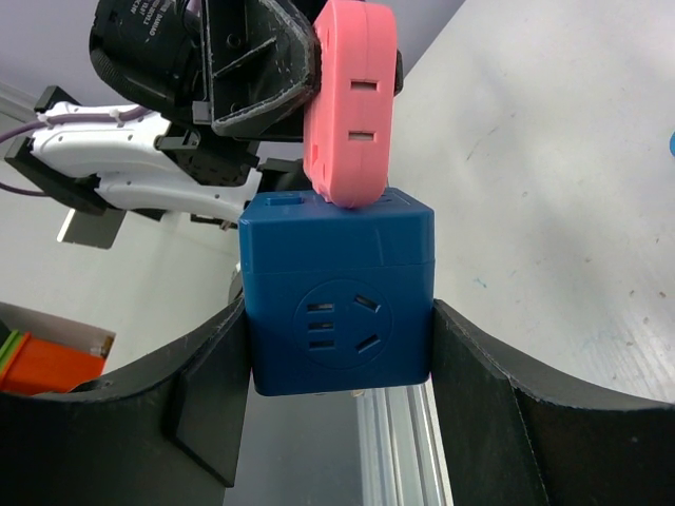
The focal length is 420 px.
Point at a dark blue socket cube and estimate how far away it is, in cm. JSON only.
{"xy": [339, 279], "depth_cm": 12.7}
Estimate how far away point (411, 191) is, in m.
0.489
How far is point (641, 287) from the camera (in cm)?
23.5
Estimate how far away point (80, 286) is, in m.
2.366
